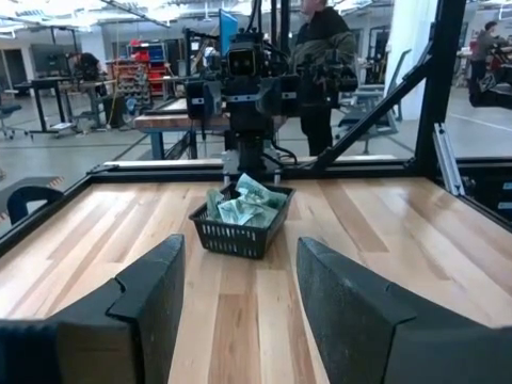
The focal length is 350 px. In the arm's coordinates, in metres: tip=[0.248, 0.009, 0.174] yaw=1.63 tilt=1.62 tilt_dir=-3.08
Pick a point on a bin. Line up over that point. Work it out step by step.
Bin: at (239, 237)
Going straight down, the gripper lands: below the image
Gap right in the image: about 0.011 m
Gap up in the image: about 0.309 m
Image right, in the arm's axes = (cos(yaw), sin(yaw)) = (cos(1.63), sin(1.63)) = (-0.059, 0.998)
Image up, in the arm's axes = (-sin(yaw), cos(yaw)) = (-0.998, -0.059)
Move = gap right * image right + gap up * image up = 0.011 * (-0.059, 0.998) + 0.309 * (-0.998, -0.059) = (-0.309, -0.007) m
Goal = tip + move = (0.248, 0.009) + (-0.309, -0.007) = (-0.061, 0.002) m
Distance to move = sqrt((-0.309)^2 + (-0.007)^2) = 0.309 m
Lined up to begin with (within 0.02 m)? 0.309 >= 0.02, so no
